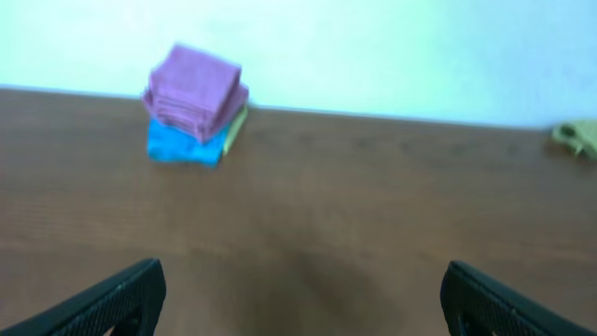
[request] Which is closer to where the photo was taken from, the point at (x=531, y=243) or the point at (x=470, y=190)?
[reply] point at (x=531, y=243)
[request] I need the actual distance from the point at (x=569, y=145) to the point at (x=383, y=315), not the on-screen one. I need it in millimeters. Just the number.
[reply] 633
[request] Check if the point at (x=197, y=149) is closer to camera than the point at (x=154, y=268).
[reply] no
[request] the point at (x=160, y=95) or the point at (x=569, y=145) nearer to camera
[reply] point at (x=160, y=95)
[request] Is it more than 840 mm from the camera to the point at (x=383, y=315)?
[reply] no
